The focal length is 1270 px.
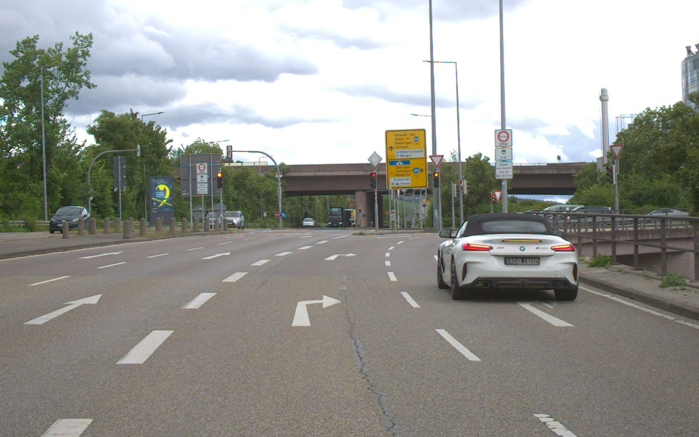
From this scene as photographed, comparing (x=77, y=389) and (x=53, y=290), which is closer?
(x=77, y=389)

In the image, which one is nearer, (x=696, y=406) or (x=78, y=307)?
(x=696, y=406)

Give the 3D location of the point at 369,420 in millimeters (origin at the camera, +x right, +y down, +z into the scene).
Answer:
(141, 1396, 8852)

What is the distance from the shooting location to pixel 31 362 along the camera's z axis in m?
11.8

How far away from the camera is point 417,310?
57.9 ft

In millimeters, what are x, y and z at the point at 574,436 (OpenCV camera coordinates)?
(1444, 1390, 8172)

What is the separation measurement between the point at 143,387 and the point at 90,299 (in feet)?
30.5

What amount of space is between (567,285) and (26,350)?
8228 mm

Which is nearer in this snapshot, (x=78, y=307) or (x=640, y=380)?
(x=640, y=380)

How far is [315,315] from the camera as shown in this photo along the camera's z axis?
54.9ft

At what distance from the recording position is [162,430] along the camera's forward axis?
8303 mm

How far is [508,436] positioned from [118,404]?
119 inches

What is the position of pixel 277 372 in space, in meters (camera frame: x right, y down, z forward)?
(-0.63, 1.35, 11.25)

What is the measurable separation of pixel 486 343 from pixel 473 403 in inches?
160

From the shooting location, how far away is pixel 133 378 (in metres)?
10.8

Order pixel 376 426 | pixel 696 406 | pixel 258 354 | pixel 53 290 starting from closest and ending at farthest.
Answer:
pixel 376 426 → pixel 696 406 → pixel 258 354 → pixel 53 290

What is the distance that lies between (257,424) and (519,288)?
9.80m

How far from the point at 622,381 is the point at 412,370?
1.85m

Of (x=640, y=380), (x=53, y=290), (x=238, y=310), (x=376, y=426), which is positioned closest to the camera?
(x=376, y=426)

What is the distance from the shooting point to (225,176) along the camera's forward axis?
71.9 metres

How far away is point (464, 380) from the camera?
10853mm

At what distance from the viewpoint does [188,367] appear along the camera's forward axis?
452 inches

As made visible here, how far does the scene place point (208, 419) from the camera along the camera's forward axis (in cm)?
882
